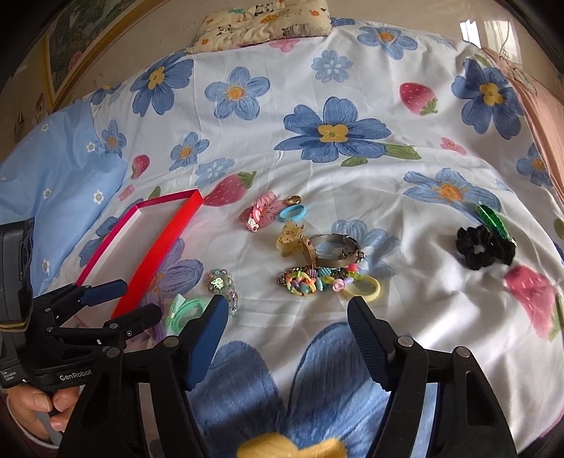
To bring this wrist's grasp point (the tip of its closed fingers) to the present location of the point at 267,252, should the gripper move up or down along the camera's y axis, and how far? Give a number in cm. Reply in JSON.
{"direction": "up", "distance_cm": 2.3}

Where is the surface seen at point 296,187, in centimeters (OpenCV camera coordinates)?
(1.7, -9.0, 35.7)

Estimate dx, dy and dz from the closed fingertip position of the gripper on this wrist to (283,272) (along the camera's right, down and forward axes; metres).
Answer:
(-0.003, -0.002, 0.110)

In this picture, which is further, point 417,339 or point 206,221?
point 206,221

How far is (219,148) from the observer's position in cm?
55.6

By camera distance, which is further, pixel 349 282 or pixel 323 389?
pixel 349 282

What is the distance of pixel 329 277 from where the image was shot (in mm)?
204

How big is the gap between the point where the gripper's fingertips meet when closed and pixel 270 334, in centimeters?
6.6

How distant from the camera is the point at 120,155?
0.631m

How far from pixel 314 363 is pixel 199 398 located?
0.323ft

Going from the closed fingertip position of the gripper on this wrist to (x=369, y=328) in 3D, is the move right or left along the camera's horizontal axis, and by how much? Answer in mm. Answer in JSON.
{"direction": "right", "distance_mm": 35}

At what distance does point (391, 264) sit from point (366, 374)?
0.127 m

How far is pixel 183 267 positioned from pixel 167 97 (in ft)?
1.904

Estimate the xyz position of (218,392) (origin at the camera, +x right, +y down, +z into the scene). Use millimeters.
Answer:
(-53, 118, 134)

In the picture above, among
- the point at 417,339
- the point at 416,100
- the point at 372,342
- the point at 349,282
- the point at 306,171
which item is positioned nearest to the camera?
the point at 372,342

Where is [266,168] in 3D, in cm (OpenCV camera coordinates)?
(-4.2, -15.4, 44.0)

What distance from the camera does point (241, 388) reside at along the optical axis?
0.438 ft

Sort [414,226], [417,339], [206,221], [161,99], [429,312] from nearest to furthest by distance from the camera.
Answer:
[417,339] < [429,312] < [414,226] < [206,221] < [161,99]

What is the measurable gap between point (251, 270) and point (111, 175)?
0.753 metres

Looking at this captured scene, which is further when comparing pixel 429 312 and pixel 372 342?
pixel 429 312

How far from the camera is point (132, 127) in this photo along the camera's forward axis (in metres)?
0.556

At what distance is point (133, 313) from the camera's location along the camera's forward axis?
13.1cm

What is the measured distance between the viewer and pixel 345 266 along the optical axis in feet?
0.714

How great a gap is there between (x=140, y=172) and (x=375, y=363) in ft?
2.773

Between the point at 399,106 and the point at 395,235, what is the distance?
0.454m

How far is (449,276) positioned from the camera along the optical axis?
0.171 metres

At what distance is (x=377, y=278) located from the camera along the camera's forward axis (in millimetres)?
200
